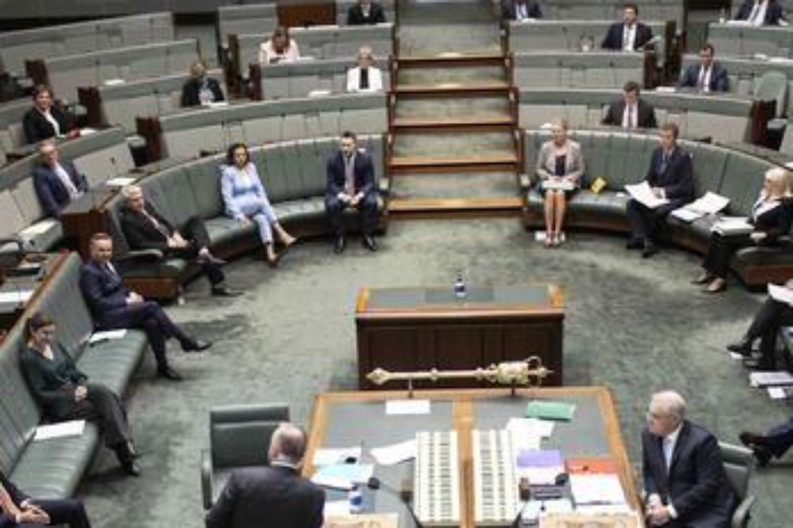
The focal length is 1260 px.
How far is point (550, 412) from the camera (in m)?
7.453
